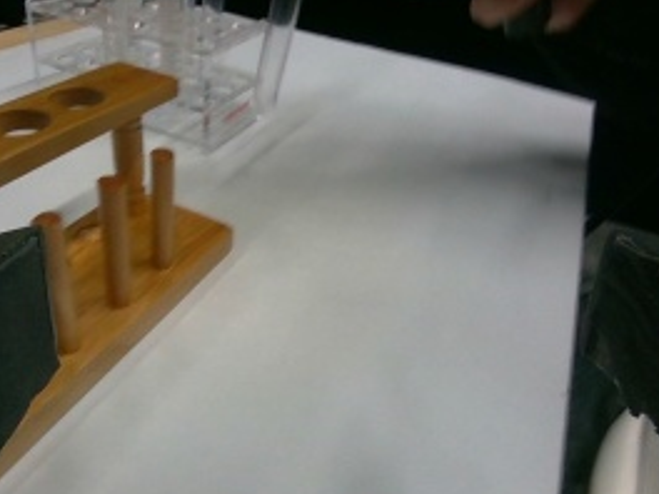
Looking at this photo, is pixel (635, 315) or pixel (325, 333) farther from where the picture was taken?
pixel (325, 333)

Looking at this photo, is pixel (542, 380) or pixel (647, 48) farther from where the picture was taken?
pixel (647, 48)

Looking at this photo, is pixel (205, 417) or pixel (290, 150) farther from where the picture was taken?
pixel (290, 150)

